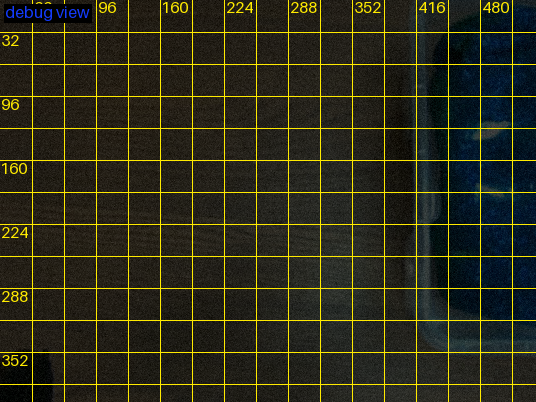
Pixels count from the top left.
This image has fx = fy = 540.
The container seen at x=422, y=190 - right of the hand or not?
Yes.
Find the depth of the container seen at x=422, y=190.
395 mm.
